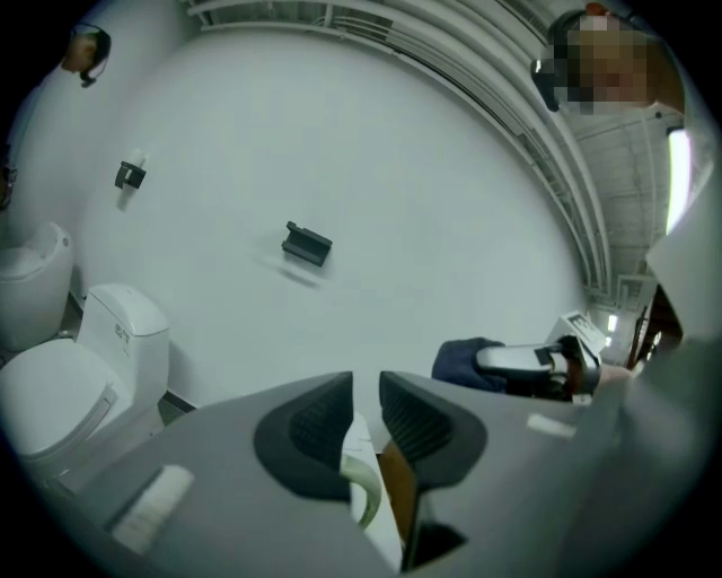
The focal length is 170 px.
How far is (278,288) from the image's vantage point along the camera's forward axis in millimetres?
638

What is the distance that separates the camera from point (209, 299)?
572mm

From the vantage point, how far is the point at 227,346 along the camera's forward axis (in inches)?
23.82

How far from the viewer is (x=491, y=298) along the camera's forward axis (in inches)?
34.55

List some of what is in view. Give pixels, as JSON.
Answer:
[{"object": "toilet brush", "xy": [359, 484]}]

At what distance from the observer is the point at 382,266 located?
28.28 inches

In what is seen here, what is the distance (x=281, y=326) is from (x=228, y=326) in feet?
0.787

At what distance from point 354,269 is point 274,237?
0.348 metres

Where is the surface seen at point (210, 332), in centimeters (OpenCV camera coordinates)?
(-67.1, 19.6, 58.2)

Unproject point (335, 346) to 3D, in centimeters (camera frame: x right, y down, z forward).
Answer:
(-12.3, 25.3, 71.1)

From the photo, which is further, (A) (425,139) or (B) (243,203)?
(A) (425,139)

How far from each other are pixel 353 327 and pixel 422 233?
0.529m

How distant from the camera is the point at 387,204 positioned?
0.694 m

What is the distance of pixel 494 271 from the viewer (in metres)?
0.866

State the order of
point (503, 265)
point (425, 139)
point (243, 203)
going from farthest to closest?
point (503, 265), point (425, 139), point (243, 203)

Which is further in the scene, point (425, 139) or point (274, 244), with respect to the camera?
point (425, 139)

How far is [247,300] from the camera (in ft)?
2.014

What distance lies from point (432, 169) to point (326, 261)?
698mm
